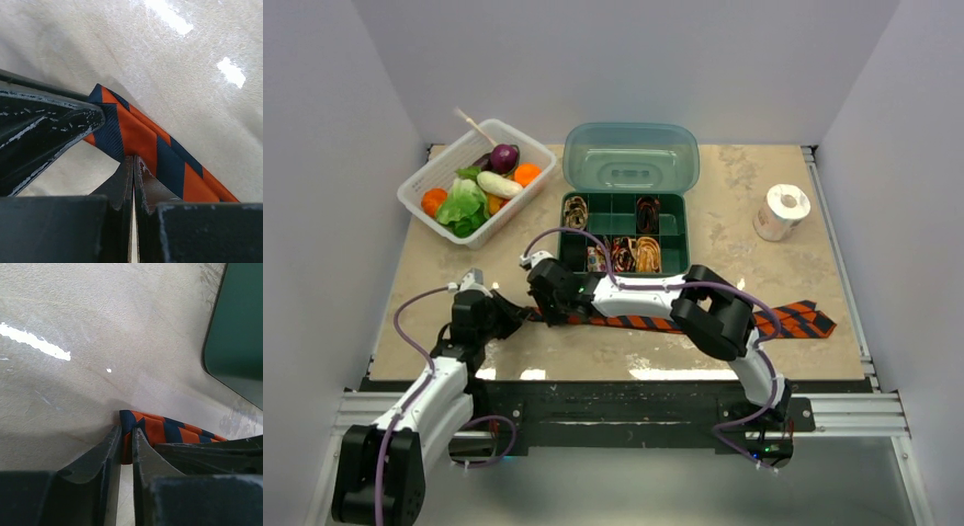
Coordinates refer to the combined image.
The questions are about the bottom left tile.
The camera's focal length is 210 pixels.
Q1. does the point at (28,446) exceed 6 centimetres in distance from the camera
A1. yes

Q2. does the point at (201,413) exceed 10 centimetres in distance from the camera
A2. yes

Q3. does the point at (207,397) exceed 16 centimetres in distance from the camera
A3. yes

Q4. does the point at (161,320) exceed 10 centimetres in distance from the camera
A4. yes

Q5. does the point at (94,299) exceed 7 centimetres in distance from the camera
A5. yes

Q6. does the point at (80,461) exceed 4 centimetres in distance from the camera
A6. yes

